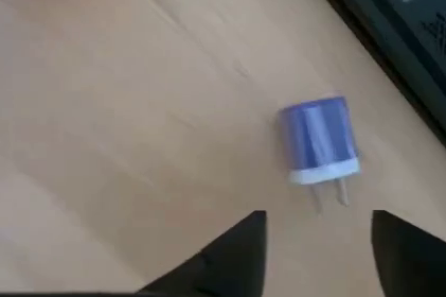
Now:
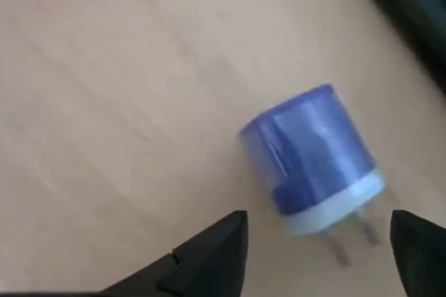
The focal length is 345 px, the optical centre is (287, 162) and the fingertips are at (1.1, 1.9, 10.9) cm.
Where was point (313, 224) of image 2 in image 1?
[305, 179]
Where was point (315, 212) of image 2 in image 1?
[309, 172]
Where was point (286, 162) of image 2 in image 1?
[302, 141]
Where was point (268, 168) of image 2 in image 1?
[289, 145]
